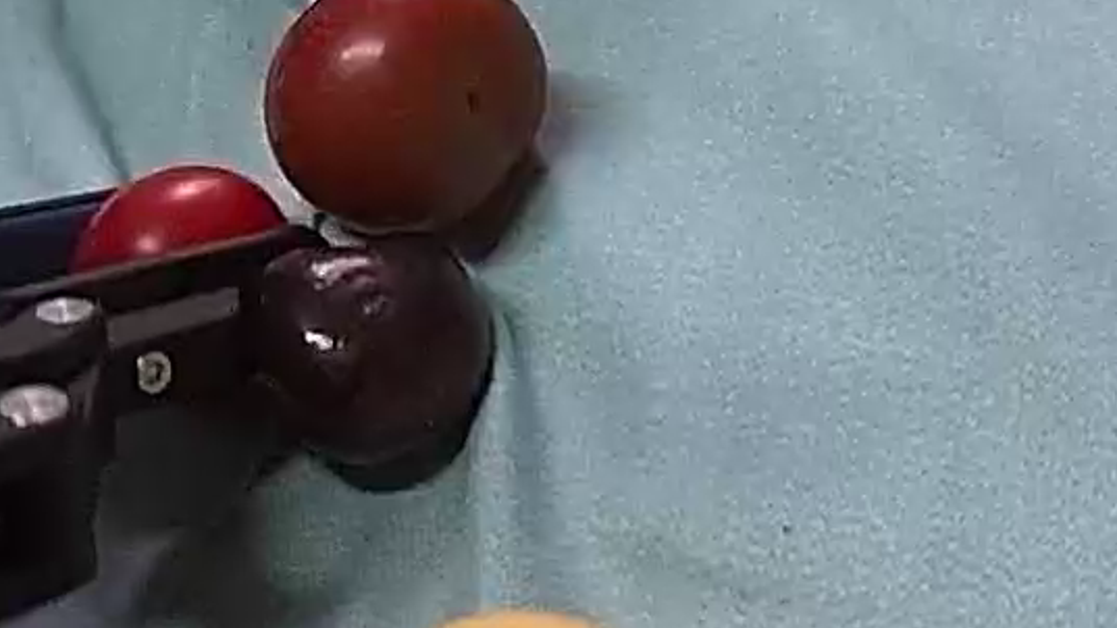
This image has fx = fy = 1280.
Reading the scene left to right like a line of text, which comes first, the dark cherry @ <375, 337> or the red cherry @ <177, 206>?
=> the red cherry
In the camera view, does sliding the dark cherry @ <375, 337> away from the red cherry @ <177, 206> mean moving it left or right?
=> right
